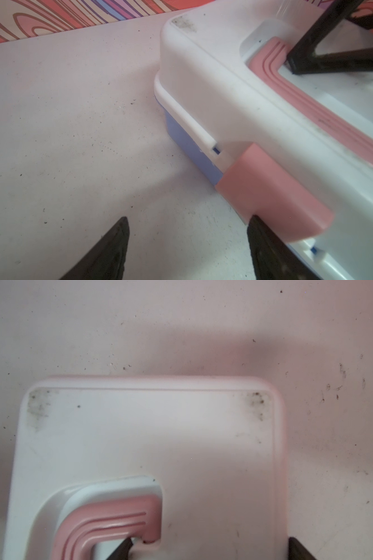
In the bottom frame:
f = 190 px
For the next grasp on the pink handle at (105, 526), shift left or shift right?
left
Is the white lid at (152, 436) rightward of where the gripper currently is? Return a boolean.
false
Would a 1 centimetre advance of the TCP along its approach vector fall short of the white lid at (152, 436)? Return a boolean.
true
